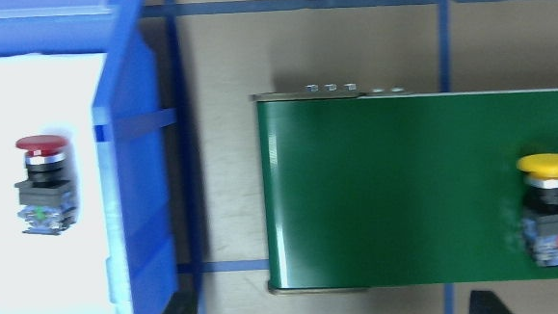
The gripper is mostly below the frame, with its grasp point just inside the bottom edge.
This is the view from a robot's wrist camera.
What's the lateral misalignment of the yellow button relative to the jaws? Right 16.3 centimetres
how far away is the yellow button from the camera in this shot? Approx. 33.1 centimetres
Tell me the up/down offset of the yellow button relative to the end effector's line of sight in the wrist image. Up 1.8 centimetres
